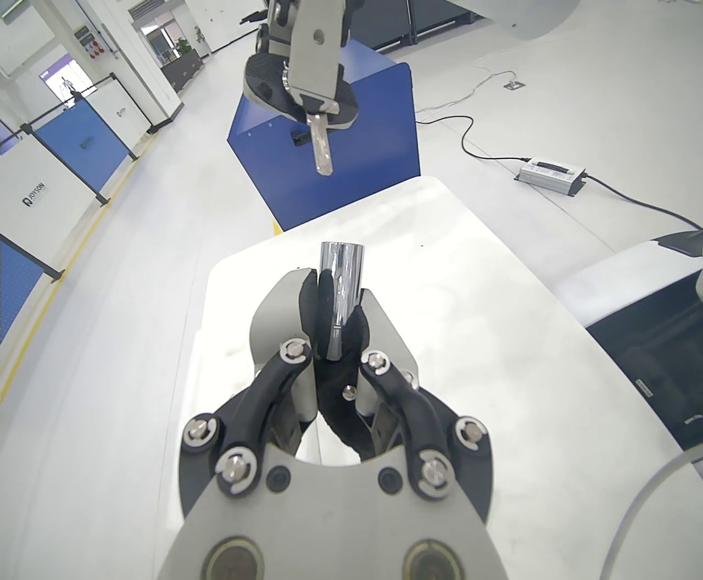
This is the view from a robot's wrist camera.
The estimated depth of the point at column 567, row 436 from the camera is 27 cm.
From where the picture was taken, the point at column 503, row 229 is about 122 cm away.
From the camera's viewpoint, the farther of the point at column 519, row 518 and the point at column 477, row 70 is the point at column 477, row 70.
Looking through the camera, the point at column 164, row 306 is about 167 cm away.
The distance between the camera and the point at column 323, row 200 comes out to 68 cm.
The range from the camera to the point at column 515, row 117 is 170 cm.
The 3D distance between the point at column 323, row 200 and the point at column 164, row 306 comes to 149 cm.
